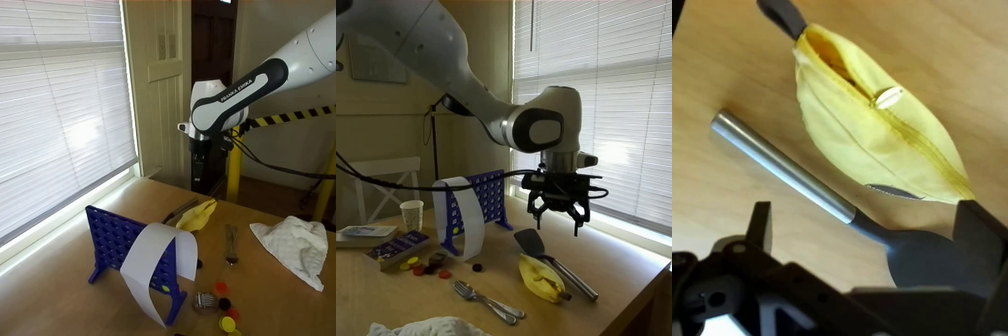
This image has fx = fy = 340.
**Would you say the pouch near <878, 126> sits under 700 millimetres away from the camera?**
yes

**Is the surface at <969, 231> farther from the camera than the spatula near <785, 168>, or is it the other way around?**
spatula near <785, 168>

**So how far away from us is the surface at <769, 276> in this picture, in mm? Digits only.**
91

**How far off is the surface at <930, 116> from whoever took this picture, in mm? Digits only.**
290

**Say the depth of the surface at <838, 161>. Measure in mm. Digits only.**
292

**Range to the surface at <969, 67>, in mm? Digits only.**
311

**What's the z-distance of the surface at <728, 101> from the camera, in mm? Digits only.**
295

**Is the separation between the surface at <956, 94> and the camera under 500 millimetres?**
yes

